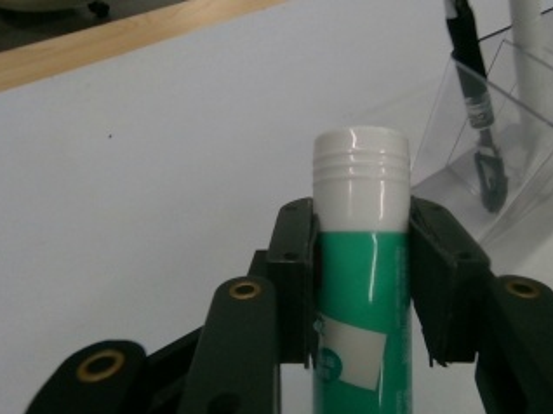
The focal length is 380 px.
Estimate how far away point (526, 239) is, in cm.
23.4
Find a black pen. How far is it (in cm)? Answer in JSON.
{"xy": [470, 35], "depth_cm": 16.2}
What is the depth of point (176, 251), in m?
0.22
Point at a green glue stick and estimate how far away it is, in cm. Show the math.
Location: (362, 388)
Edges: (322, 272), (406, 272)
Size in pixels = 406 − 322 = 84 px
Real size ≈ 1.7 cm
Distance from the camera = focal length × real size / size in pixels = 380 × 1.7 / 84 = 7.7 cm
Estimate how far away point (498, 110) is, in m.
0.18
